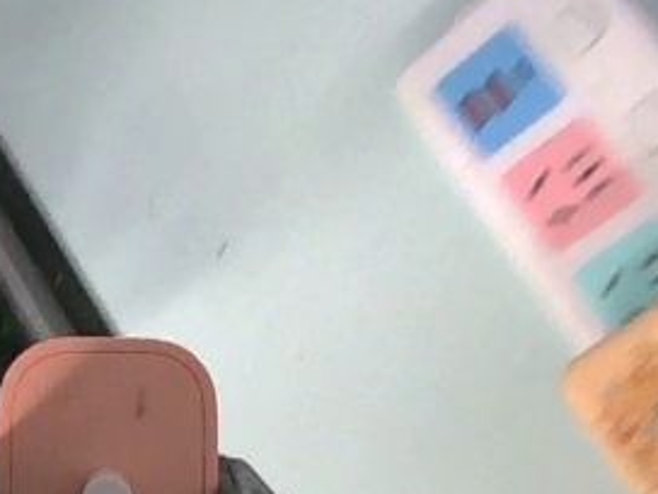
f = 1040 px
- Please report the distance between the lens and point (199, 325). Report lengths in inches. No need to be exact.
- Roughly 18 in
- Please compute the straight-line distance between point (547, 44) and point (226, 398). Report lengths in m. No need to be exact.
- Roughly 0.19 m
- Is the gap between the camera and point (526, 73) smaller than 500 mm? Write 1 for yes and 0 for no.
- 1
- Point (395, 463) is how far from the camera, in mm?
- Roughly 425 mm
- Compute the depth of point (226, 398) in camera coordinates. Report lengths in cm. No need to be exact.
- Roughly 46 cm
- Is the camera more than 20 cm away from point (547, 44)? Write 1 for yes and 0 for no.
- 1
